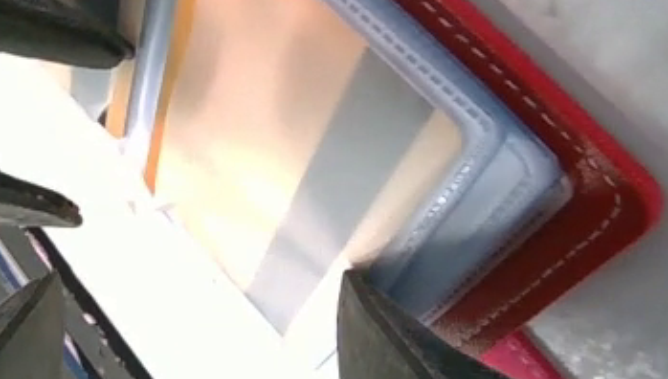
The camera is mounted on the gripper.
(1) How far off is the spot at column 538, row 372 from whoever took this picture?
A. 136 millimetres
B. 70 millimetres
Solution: A
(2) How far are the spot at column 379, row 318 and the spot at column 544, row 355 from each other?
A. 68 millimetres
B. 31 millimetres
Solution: B
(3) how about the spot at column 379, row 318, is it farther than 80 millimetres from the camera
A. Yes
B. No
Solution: A
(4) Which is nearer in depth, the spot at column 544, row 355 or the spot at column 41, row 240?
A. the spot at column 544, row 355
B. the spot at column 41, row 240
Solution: A
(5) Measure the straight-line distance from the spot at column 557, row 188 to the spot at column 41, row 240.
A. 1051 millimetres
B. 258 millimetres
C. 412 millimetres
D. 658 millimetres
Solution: B
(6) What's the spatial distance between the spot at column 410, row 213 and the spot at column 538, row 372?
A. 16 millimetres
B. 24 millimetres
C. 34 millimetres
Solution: C
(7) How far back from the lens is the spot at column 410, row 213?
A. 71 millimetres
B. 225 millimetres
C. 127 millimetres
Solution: C
